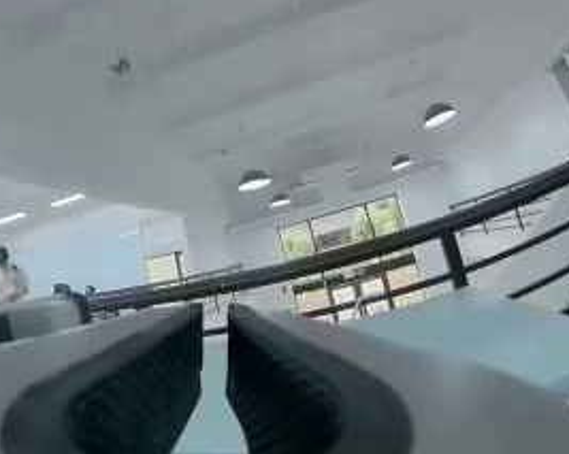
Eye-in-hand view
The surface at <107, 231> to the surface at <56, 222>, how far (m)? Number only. 1.18
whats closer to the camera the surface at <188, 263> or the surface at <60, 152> surface at <60, 152>
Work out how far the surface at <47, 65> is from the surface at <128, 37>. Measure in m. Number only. 1.05
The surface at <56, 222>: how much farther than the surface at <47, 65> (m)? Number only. 2.84
